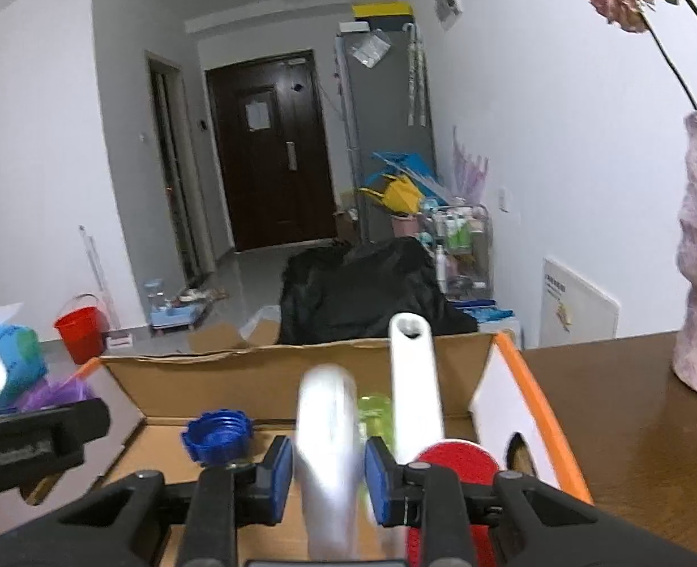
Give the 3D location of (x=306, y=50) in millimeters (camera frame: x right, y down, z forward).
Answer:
(-404, -2485, 3965)

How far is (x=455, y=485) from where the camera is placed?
83mm

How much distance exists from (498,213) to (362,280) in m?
0.717

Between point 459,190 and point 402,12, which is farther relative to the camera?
point 402,12

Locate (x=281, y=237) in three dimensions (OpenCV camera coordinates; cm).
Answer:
(-73.0, -51.0, 457.7)

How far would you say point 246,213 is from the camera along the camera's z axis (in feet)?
14.732

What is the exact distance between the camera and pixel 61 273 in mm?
2322

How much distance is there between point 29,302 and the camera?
235.2 centimetres

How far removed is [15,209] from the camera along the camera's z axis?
85.14 inches

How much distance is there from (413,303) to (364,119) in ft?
5.663

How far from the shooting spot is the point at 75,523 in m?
0.058

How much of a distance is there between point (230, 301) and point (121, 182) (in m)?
1.178

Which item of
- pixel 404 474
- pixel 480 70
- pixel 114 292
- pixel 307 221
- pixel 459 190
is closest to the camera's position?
pixel 404 474

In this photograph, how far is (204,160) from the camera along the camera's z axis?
12.864 feet

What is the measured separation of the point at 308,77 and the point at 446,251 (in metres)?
3.214

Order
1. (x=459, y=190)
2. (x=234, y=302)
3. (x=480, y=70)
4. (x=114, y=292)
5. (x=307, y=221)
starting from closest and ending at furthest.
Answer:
(x=480, y=70), (x=459, y=190), (x=114, y=292), (x=234, y=302), (x=307, y=221)

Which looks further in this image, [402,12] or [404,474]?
[402,12]

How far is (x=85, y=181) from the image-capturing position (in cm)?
218.7

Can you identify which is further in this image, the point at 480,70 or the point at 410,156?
the point at 410,156

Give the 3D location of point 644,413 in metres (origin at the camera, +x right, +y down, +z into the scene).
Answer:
(0.240, 0.093, 0.266)

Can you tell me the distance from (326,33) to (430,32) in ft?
7.102

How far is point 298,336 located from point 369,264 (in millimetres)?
331

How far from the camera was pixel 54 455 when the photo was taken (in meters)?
0.095
